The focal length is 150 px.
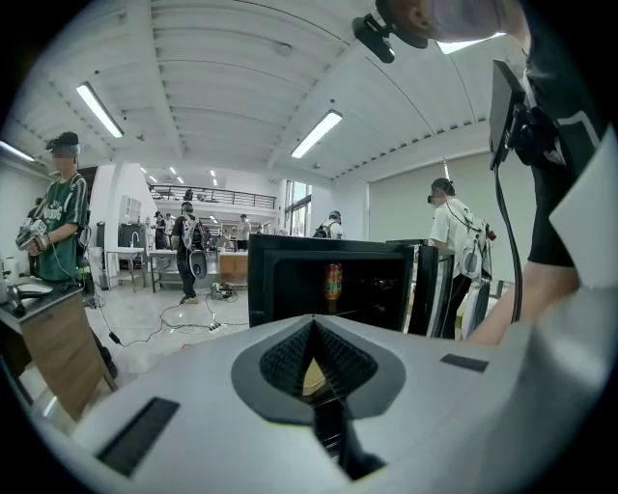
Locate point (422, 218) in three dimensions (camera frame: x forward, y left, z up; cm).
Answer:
(220.4, -202.6, 49.3)

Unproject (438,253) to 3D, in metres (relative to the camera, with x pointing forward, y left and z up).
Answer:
(0.261, -0.288, -0.016)

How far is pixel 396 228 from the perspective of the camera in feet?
8.672

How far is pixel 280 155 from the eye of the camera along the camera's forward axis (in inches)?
108.05

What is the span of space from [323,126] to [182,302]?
3254mm

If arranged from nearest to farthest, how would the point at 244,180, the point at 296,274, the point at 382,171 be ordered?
1. the point at 296,274
2. the point at 382,171
3. the point at 244,180

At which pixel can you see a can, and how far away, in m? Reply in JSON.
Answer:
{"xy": [333, 285], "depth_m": 0.409}

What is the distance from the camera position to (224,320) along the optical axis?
1594 mm

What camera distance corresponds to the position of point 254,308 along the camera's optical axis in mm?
180

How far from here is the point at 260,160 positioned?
2902 millimetres

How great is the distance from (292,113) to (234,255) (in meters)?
2.510

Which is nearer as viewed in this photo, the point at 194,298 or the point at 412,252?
the point at 412,252

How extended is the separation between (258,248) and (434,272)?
1.155 feet

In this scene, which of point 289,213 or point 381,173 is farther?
point 289,213

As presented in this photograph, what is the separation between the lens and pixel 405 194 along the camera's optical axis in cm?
243.8

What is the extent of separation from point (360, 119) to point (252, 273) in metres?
2.506

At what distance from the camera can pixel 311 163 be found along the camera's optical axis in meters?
3.079

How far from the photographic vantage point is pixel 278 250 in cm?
19.1
